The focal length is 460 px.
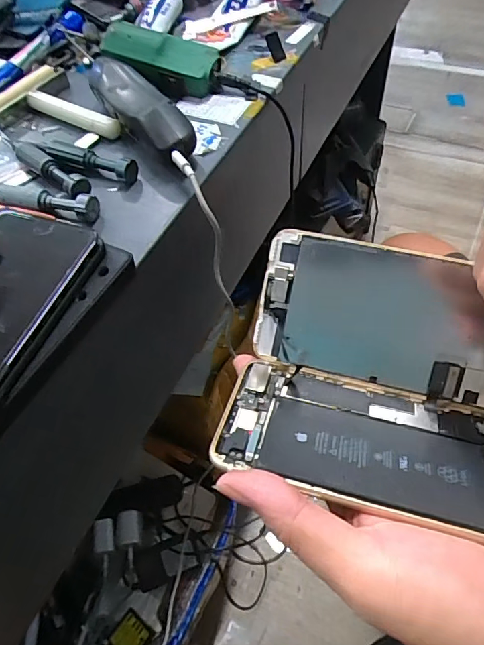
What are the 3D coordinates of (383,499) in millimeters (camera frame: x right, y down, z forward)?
(61, 76, 197)

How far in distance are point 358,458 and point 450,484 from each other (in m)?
0.041

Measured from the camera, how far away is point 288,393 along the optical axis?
9.58 inches

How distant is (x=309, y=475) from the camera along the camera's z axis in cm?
20.3

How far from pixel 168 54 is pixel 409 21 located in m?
2.096

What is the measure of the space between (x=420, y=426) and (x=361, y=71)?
821mm

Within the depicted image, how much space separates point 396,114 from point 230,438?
1681 mm

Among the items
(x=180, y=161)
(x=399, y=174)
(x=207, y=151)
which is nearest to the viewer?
(x=180, y=161)

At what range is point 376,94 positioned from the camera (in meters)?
0.948

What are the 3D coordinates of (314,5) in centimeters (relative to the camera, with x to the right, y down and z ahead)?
(7.7, -33.4, 48.1)

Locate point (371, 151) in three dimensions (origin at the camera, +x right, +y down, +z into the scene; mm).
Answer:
(277, -366, 976)

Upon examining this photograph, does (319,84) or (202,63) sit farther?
(319,84)

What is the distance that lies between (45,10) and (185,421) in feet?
1.779

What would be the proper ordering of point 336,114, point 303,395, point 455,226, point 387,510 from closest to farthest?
1. point 387,510
2. point 303,395
3. point 336,114
4. point 455,226

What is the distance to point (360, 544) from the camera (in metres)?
0.172

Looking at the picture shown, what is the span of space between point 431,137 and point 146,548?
1501 mm

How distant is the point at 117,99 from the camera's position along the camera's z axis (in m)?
0.352

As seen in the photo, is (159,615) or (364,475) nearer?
(364,475)

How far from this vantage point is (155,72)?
38.7cm

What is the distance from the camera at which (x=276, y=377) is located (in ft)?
0.835

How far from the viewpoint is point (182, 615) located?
0.596 m

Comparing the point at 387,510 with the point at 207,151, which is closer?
the point at 387,510

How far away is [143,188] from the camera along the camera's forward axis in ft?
1.098
